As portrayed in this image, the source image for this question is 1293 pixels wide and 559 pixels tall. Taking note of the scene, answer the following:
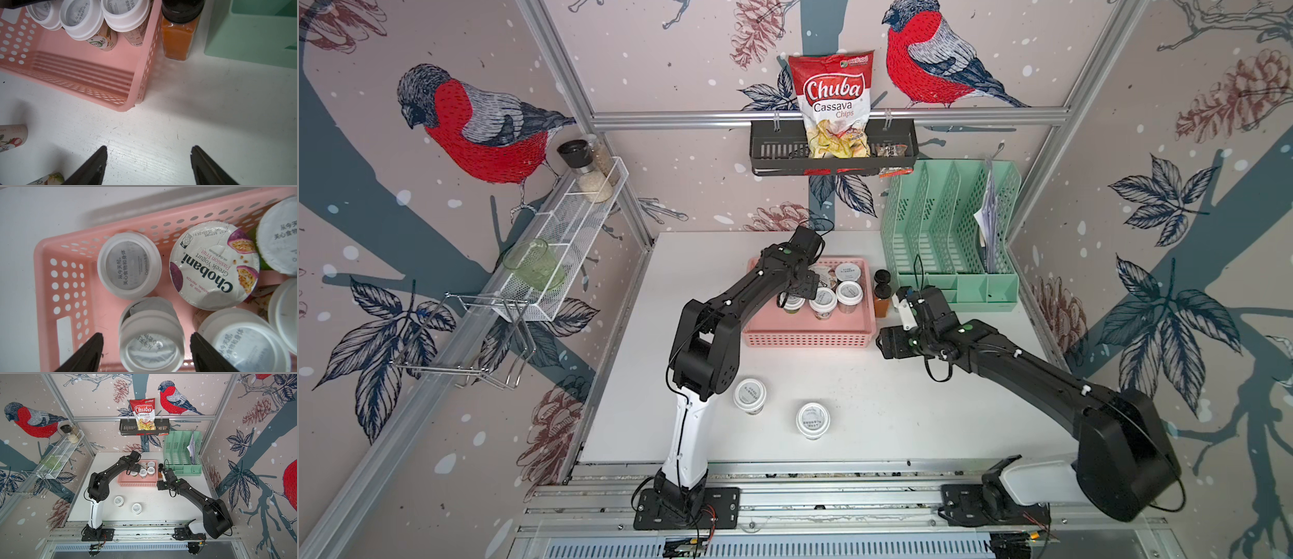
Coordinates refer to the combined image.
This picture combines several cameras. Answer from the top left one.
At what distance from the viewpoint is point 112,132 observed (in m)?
0.21

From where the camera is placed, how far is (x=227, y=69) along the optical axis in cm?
18.1

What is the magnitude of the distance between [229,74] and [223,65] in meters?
0.02

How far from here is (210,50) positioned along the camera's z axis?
0.17 metres

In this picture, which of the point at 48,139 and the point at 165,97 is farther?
the point at 48,139

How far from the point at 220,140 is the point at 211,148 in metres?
0.02

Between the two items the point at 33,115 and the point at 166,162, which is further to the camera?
the point at 33,115

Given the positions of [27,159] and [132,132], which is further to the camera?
[27,159]

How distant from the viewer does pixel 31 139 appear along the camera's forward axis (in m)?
0.24

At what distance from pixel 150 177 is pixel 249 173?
0.15 m

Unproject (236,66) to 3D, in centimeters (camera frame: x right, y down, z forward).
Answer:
(15.1, -4.0, 17.9)

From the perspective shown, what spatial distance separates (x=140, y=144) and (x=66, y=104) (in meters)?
0.19

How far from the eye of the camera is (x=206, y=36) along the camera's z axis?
7.64 inches

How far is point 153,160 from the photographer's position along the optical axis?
186mm

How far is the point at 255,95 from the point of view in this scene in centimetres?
16.8

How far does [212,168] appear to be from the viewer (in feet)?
0.22

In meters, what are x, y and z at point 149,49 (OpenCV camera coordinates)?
(0.001, -0.046, 0.123)
